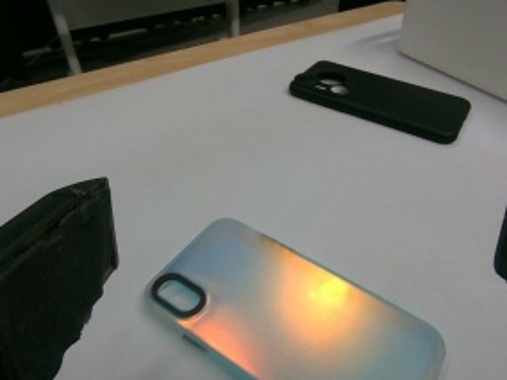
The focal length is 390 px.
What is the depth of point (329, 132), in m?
0.34
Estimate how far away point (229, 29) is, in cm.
185.0
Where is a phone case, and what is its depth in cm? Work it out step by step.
Position in the image: (420, 111)
Edges: (303, 73), (461, 124)
Size in pixels = sqrt((461 - 303)^2 + (124 - 73)^2) = 166 px
Actual size: about 15.6 cm
Distance = focal length * actual size / size in pixels = 390 * 15.6 / 166 = 36.7 cm
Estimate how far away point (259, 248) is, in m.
0.23
